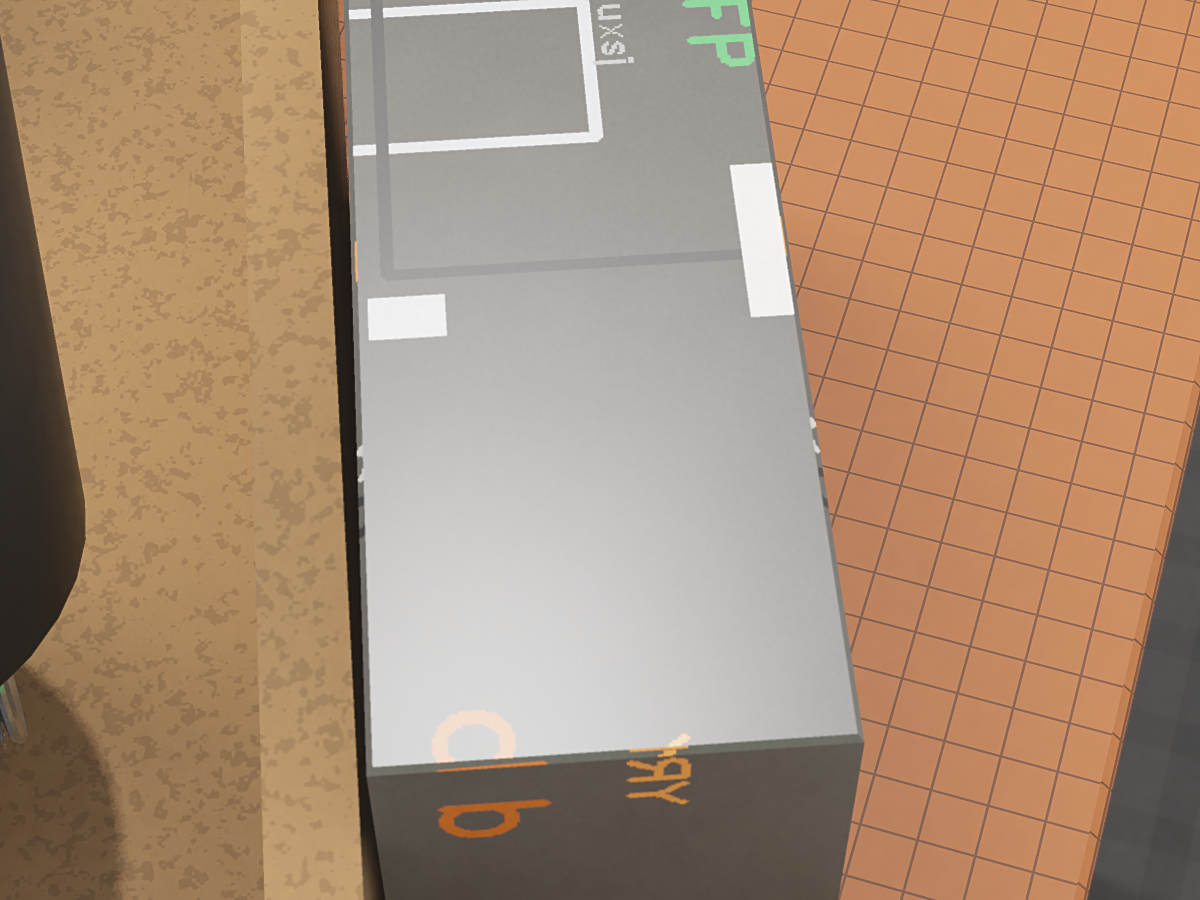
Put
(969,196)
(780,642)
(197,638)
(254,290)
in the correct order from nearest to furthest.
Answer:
1. (780,642)
2. (254,290)
3. (197,638)
4. (969,196)

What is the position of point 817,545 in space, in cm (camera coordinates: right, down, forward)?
(2.7, 1.2, 32.8)

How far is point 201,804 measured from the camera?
0.41 metres

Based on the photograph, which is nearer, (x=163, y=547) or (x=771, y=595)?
(x=771, y=595)

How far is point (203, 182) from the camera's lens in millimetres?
479

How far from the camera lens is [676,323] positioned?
348mm

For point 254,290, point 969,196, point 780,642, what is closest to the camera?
point 780,642

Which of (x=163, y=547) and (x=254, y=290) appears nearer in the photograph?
(x=254, y=290)

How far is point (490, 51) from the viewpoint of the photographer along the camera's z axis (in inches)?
14.82

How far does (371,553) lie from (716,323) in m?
0.06

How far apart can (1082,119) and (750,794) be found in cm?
21.4

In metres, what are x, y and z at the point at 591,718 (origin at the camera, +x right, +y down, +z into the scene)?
(-0.001, 0.032, 0.314)

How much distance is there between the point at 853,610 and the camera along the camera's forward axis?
43.2 centimetres

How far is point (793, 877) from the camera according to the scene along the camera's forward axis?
34.2 cm

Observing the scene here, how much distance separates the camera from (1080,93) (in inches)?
19.62

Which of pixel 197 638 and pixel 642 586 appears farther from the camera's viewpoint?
pixel 197 638

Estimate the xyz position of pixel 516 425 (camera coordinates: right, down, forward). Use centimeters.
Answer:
(-1.1, -0.3, 33.9)

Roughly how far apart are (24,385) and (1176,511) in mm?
1185

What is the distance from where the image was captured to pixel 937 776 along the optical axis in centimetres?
41.5

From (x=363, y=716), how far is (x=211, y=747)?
0.193 feet

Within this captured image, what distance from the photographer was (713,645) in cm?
32.0

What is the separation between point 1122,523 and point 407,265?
148mm

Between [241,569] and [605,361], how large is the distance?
10.9 cm
